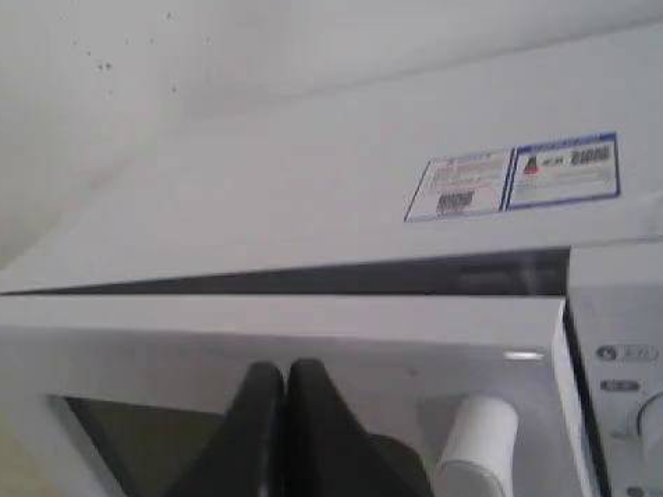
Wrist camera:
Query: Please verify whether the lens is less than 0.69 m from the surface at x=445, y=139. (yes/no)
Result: yes
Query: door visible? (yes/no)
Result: yes
